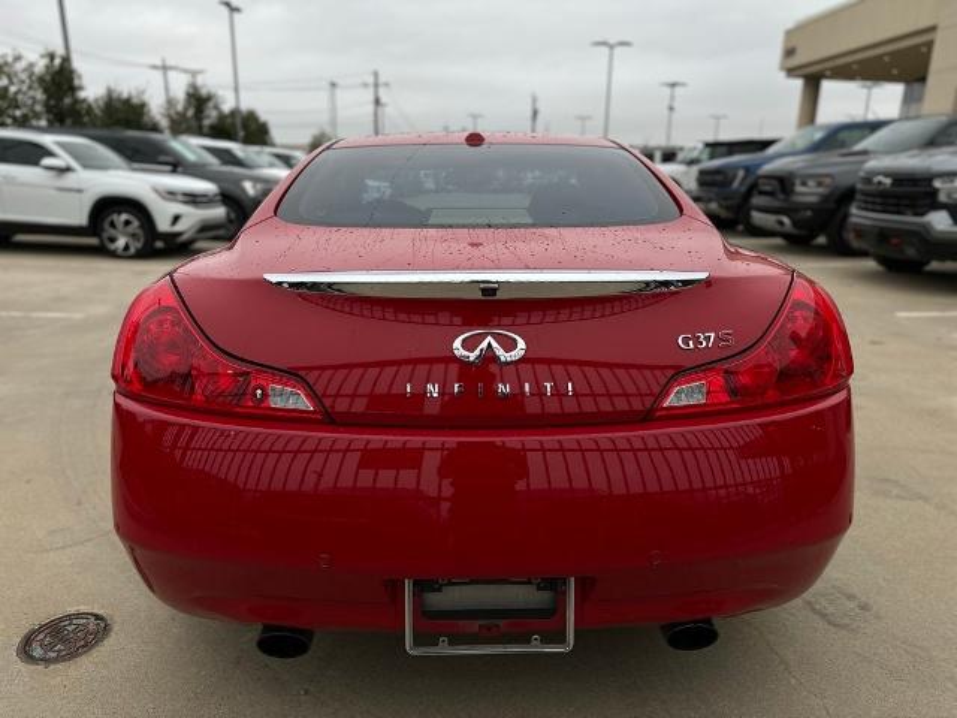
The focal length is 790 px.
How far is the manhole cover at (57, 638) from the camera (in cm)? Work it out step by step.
Edge pixels: (17, 657), (109, 620)
Physical size: about 28.3 cm
Size in the image = sqrt((109 - 17)^2 + (657 - 620)^2) = 99 px
Distance = focal length * physical size / size in the image = 790 * 28.3 / 99 = 225.8 cm
